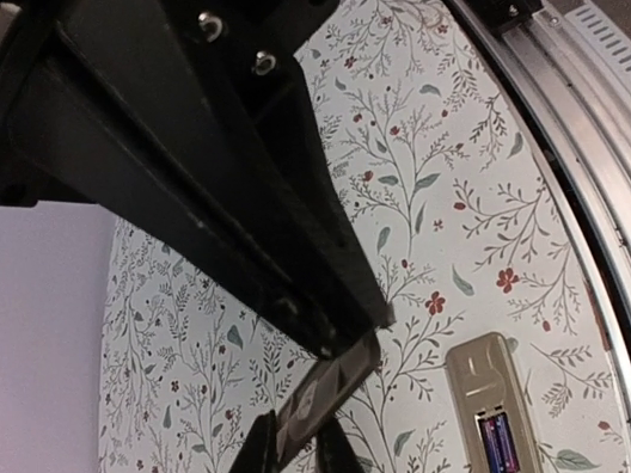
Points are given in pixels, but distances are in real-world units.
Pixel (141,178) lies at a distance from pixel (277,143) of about 3.9 cm.
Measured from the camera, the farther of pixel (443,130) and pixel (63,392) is pixel (63,392).
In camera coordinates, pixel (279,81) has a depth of 9.5 cm.
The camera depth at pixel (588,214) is 27.0 cm.
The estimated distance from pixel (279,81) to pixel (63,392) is 68.4 cm.
